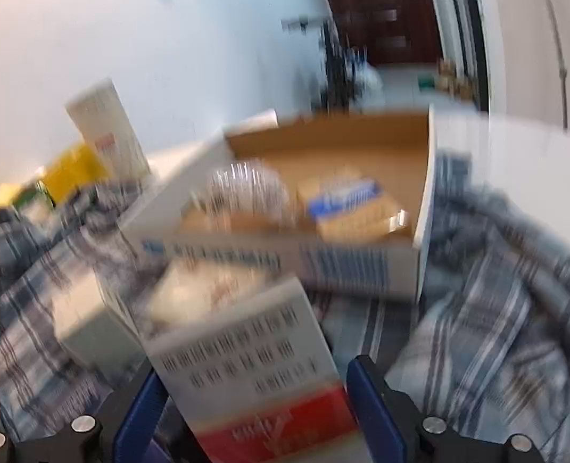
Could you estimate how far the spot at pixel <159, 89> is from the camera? Somewhere near 109.8 cm.
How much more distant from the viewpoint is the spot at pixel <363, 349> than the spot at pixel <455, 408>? Approximately 6.0 cm.
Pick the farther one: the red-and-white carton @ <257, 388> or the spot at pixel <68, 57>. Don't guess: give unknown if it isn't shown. Farther: the spot at pixel <68, 57>
